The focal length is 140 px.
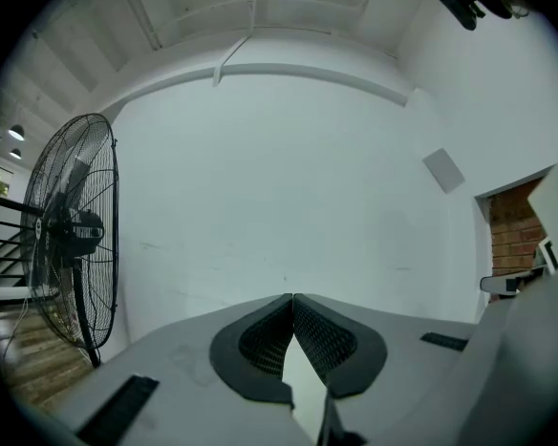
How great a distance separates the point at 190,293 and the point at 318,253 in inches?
18.51

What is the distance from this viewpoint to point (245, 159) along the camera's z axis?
0.53 meters

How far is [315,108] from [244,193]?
1.777 ft

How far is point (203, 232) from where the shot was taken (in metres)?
0.48

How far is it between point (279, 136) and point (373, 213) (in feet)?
1.59

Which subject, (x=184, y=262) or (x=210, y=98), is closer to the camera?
(x=184, y=262)

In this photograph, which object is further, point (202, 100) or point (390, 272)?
point (202, 100)

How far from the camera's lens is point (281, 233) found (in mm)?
475

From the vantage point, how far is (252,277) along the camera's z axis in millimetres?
451

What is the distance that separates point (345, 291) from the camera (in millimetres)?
432

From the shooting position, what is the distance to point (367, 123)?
56.0 centimetres

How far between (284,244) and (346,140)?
0.51 meters

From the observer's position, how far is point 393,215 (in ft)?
1.56

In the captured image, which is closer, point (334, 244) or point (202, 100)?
point (334, 244)

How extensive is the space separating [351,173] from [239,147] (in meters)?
0.46

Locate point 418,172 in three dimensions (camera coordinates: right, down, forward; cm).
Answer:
(68.0, -25.6, 51.2)

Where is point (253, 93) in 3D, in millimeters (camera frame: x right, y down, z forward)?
(-143, -676, 603)

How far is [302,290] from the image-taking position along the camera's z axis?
43.8 cm

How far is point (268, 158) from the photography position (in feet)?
1.73

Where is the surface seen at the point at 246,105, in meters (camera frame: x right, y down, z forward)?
(-0.163, -0.569, 0.585)

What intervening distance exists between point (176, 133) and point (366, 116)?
3.156ft
